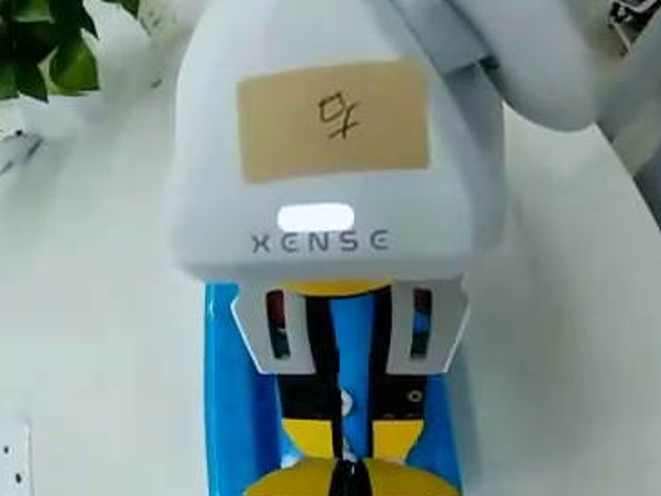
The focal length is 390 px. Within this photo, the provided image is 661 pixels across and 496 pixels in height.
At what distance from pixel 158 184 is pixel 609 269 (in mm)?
397

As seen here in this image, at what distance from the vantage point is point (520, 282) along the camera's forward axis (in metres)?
0.24

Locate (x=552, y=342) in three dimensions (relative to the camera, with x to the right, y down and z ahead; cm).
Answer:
(14.5, 5.9, 21.4)

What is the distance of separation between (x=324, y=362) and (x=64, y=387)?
0.847ft

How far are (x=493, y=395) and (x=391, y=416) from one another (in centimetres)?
10.1

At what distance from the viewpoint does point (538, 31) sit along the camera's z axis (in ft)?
0.13

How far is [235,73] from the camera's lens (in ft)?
0.17

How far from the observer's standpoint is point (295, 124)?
1.95 inches

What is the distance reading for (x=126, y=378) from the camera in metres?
0.25

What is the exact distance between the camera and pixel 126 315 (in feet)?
0.91

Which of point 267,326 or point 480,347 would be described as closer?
point 267,326

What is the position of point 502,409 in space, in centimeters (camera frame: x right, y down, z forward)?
(10.3, 9.6, 20.0)

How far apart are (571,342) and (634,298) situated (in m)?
0.07

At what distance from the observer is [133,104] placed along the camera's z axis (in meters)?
0.44

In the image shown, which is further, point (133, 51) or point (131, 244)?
point (133, 51)

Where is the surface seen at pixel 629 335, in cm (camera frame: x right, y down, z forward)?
(20.9, 5.6, 20.4)

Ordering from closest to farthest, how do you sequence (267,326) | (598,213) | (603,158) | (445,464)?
(267,326)
(445,464)
(598,213)
(603,158)

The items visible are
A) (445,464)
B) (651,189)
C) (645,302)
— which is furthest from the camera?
(651,189)

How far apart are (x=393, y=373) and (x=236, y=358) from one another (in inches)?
4.55

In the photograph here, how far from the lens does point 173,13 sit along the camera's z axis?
0.51 m

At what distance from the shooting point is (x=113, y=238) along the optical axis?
0.32 meters

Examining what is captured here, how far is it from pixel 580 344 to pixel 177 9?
0.81m

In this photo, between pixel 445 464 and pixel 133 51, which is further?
pixel 133 51
